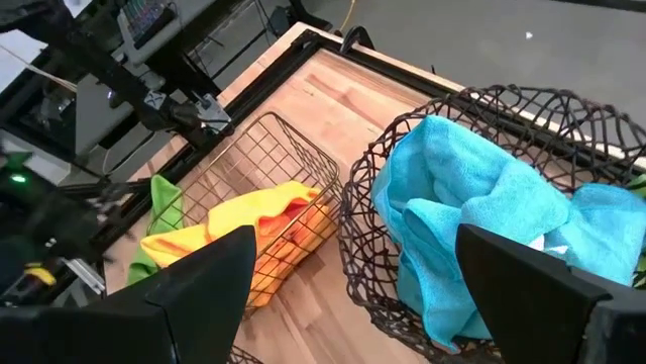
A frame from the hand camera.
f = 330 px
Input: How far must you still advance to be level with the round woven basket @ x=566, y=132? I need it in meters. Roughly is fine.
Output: Roughly 0.27 m ahead of the tips.
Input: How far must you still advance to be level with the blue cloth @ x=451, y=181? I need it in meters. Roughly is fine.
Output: Roughly 0.21 m ahead of the tips.
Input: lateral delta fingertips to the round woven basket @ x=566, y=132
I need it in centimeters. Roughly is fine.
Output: That's 26 cm to the right.
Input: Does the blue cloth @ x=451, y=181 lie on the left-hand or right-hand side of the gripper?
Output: That's right.
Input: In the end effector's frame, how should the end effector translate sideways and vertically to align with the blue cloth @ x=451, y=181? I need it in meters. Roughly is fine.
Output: The gripper should go 0.11 m to the right and 0.06 m down.
